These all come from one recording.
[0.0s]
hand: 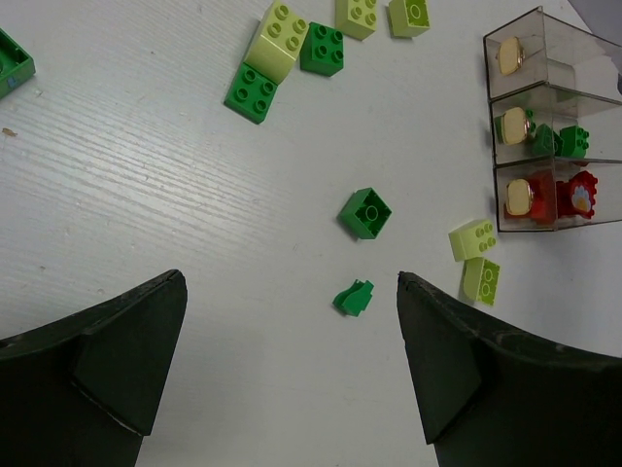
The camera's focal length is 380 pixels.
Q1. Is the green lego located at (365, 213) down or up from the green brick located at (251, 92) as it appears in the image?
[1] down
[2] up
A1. 1

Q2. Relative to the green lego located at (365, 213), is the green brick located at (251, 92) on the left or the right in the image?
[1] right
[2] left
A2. 2

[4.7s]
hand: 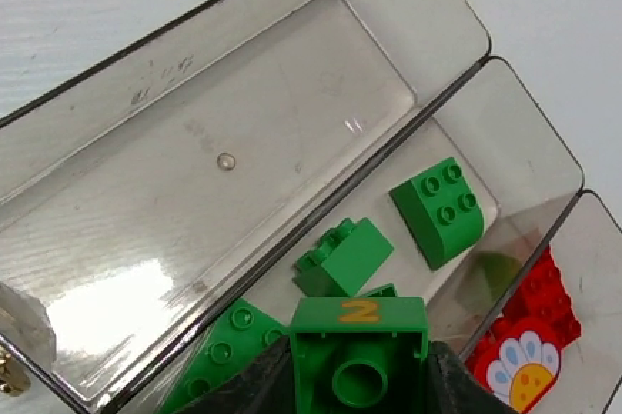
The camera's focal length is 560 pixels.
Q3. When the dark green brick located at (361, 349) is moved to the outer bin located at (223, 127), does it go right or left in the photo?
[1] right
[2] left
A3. 2

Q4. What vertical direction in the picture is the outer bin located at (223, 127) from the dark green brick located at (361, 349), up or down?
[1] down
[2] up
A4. 2

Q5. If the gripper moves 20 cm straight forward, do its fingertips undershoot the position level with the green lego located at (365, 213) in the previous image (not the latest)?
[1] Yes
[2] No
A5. 2

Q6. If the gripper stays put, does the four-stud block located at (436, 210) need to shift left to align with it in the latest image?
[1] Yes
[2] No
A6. 1

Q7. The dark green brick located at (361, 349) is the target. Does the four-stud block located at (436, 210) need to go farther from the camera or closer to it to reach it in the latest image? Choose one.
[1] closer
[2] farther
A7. 1

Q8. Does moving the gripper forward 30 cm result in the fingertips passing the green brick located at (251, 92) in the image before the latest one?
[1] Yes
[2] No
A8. 1

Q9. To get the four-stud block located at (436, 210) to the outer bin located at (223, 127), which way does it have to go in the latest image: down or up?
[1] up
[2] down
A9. 1

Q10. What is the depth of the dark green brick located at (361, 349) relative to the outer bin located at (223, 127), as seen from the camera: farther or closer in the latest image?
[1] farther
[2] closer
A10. 2

